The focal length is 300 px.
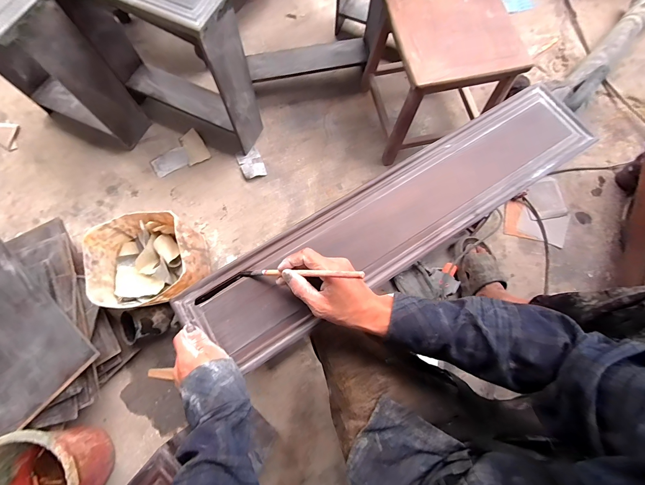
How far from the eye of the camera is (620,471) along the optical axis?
0.706ft

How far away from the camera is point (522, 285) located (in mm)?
817

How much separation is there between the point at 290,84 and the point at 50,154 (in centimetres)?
77.1

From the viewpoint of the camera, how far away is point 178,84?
2.934ft

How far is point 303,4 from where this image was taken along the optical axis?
106.2 cm

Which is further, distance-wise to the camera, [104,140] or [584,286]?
[104,140]

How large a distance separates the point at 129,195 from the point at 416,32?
87.2cm

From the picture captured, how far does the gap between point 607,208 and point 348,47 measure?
922 millimetres

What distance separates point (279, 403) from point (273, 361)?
0.098 m

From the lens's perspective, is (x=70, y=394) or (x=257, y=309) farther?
(x=70, y=394)

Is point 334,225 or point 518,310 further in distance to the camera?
point 334,225

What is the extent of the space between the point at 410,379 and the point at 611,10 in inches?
57.39

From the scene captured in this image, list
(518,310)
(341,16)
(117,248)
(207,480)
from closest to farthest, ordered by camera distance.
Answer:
1. (207,480)
2. (518,310)
3. (117,248)
4. (341,16)

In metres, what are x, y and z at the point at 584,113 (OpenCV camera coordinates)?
(0.831, -0.410, 0.937)

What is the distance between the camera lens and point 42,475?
0.647 meters

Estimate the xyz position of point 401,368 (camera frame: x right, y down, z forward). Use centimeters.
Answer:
(12.4, 19.8, 46.3)

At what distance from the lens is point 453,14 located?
68.7cm

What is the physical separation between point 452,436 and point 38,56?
1.024m

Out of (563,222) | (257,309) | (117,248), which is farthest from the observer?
(563,222)

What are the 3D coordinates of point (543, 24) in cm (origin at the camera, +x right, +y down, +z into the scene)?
(77.6, -76.6, 104.0)

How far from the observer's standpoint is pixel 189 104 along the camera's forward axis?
0.882 meters

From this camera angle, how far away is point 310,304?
37.2cm

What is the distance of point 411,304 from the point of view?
37.5 cm
